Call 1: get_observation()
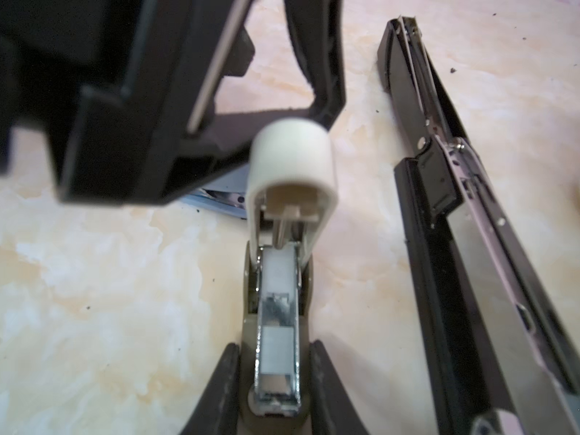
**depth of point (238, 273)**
About 11.6 cm.

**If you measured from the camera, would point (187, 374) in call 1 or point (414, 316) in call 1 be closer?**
Point (187, 374) in call 1.

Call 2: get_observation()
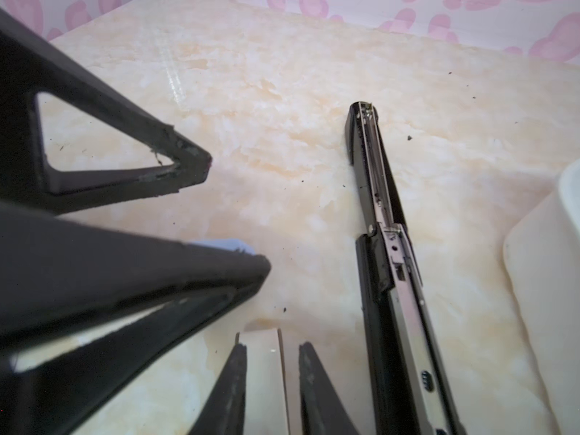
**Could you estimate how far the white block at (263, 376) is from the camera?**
About 11.6 cm.

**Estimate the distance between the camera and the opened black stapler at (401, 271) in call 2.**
About 15.9 cm.

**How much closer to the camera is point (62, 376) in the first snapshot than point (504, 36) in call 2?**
31.6 cm.

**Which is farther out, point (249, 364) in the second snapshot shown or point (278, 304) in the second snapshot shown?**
Point (278, 304) in the second snapshot shown.

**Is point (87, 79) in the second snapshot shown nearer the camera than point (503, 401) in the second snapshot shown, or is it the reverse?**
Point (87, 79) in the second snapshot shown.

